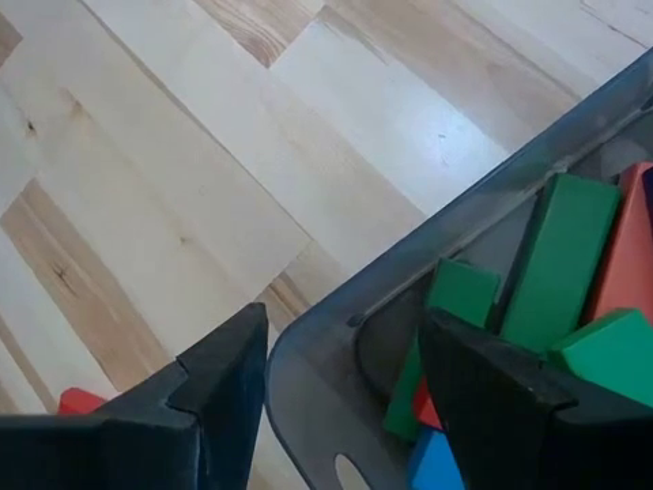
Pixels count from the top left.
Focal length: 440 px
Question: At what distance from the camera does the bin located at (474, 232) appear?
Answer: 194 mm

Question: Which of the two, the spot at (527, 80) or the spot at (15, 198), is further from the camera?
Answer: The spot at (15, 198)

Question: How far back from the lens is the spot at (276, 169)?
Answer: 218 mm

Question: Is the camera more than 400 mm away from the spot at (19, 164)?
Answer: No

Question: How much distance separates the camera from the spot at (452, 339)?
Answer: 86 mm

